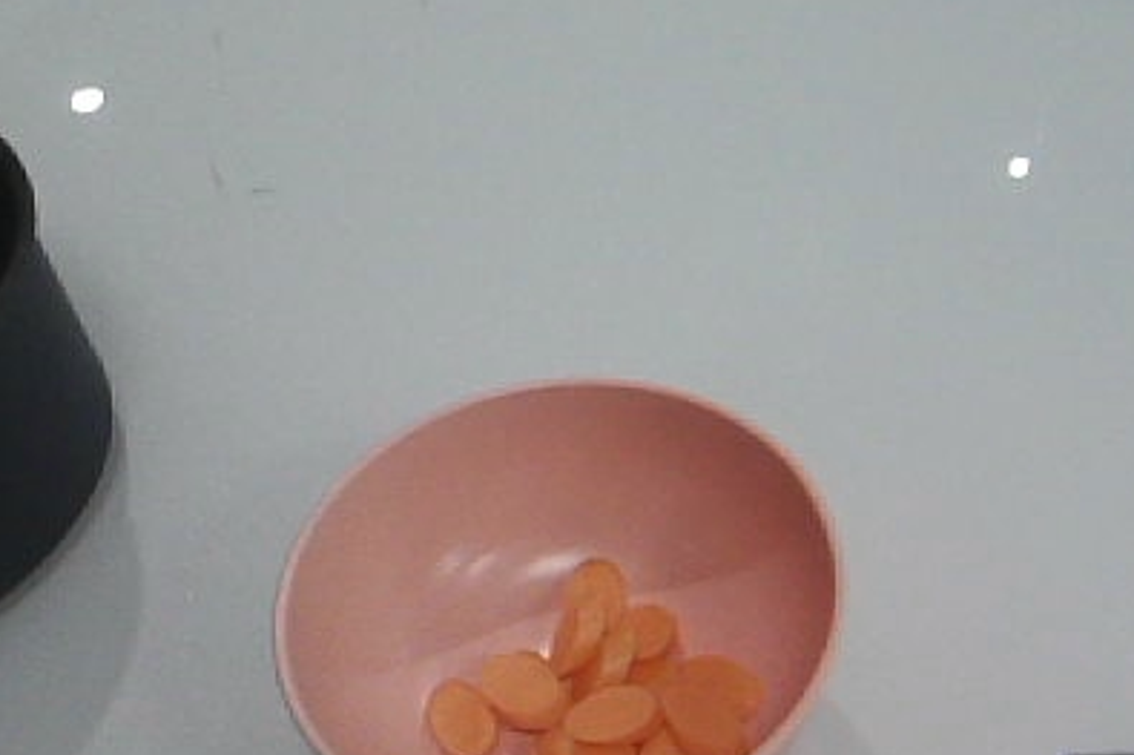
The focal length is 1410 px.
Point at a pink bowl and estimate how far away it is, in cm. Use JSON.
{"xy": [434, 558], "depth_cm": 37.9}
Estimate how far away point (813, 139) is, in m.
0.536
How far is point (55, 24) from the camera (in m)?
0.601
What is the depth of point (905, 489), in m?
0.425
